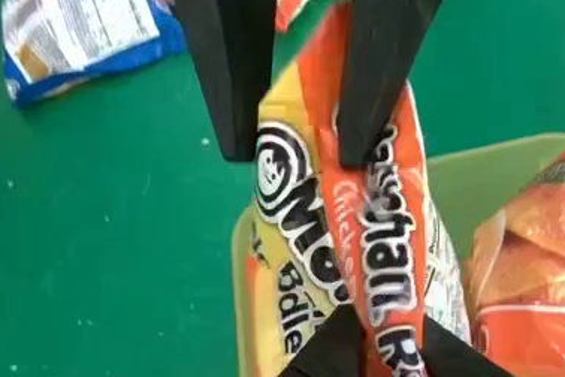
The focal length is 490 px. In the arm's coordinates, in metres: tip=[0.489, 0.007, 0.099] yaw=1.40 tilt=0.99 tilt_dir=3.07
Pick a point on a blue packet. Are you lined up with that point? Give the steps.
Blue packet: at (85, 29)
Where the gripper would land if lowered vertically: (388, 330)
Offset right in the picture ≈ -0.186 m
Offset up in the picture ≈ 0.251 m
Picture right, in the arm's axes = (cos(yaw), sin(yaw)) = (cos(1.40), sin(1.40)) = (0.170, 0.985)
Picture up, in the arm's axes = (-sin(yaw), cos(yaw)) = (-0.985, 0.170)
Move = offset right × picture right + offset up × picture up = -0.186 × (0.170, 0.985) + 0.251 × (-0.985, 0.170) = (-0.279, -0.141) m
New position = tip + move = (0.489, 0.007) + (-0.279, -0.141) = (0.210, -0.134) m
Length of the move = √((-0.279)² + (-0.141)²) = 0.313 m
Lined up (within 0.02 m)? 0.313 ≥ 0.02, so no
